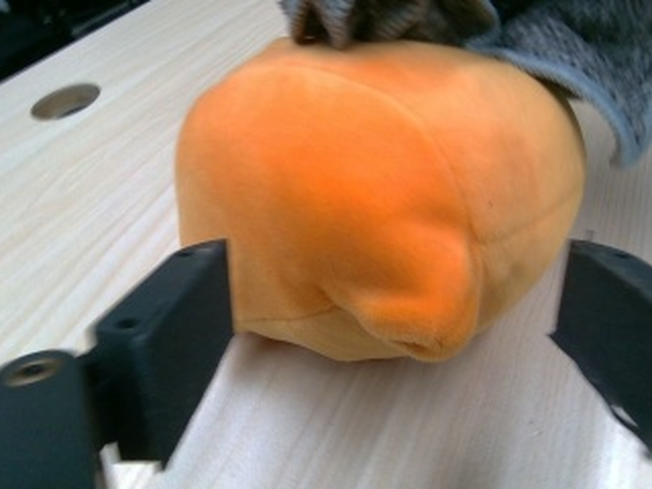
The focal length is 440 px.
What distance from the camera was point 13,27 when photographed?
1121mm

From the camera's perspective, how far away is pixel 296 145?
0.113 m

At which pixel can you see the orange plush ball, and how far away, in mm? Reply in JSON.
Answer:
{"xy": [375, 204], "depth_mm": 106}

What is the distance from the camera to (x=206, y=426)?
0.159 m

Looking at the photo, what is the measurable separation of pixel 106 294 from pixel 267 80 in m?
0.139

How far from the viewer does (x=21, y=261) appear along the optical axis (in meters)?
0.231

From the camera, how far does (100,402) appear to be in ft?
0.228

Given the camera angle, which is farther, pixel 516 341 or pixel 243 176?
pixel 516 341

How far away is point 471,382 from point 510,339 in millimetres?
23

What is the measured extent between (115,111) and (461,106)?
284 mm

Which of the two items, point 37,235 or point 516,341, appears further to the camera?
point 37,235

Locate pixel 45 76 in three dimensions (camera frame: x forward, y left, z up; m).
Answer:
(0.379, 0.229, 0.138)

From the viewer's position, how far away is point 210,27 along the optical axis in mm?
394

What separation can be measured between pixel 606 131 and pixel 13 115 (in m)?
0.398

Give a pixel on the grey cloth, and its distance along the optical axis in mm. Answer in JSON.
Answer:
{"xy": [589, 51], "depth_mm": 128}

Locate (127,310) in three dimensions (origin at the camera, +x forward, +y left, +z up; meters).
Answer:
(0.075, 0.032, -0.011)

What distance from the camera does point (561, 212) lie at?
4.53 inches

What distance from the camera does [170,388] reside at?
0.075m

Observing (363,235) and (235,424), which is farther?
(235,424)
